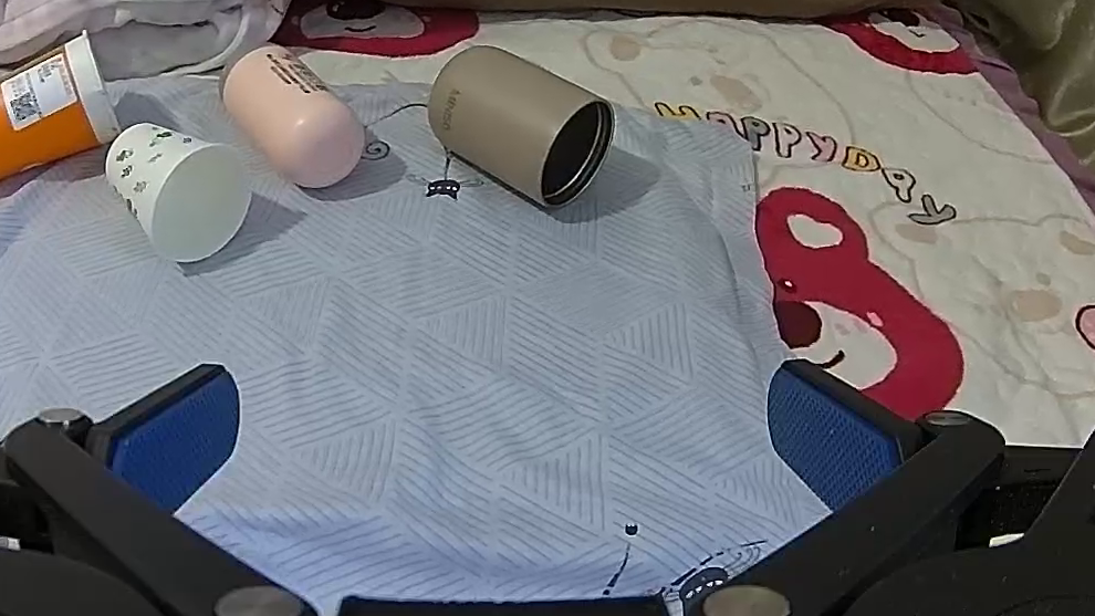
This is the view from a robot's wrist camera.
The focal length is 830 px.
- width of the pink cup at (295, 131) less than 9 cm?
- yep
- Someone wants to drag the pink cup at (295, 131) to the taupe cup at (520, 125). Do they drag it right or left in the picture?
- right
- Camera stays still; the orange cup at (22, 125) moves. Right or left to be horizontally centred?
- right
